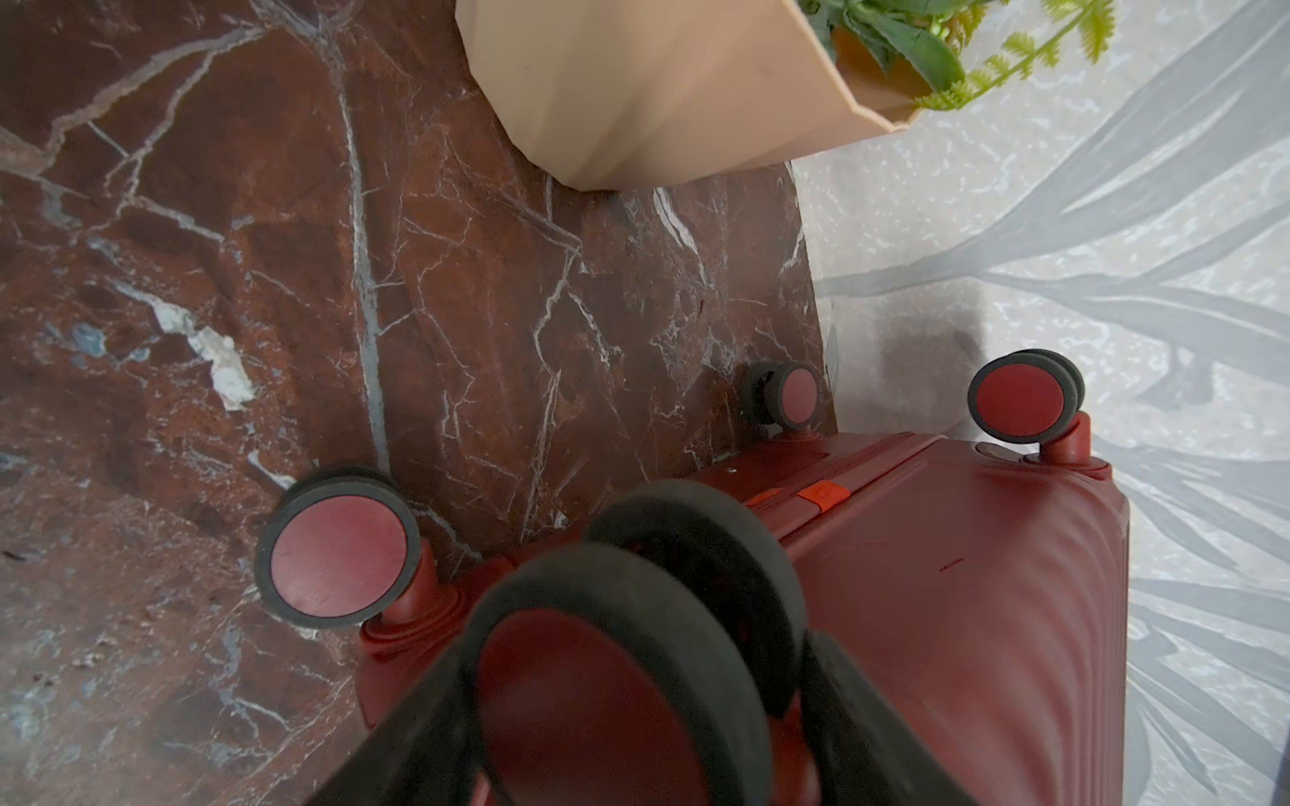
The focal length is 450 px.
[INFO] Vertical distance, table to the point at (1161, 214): 25 centimeters
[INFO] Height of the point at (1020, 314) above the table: 17 centimeters
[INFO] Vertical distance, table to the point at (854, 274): 3 centimeters
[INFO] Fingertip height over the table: 19 centimeters
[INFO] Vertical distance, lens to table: 26 centimeters
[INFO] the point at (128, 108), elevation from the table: 0 centimeters
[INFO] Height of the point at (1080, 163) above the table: 21 centimeters
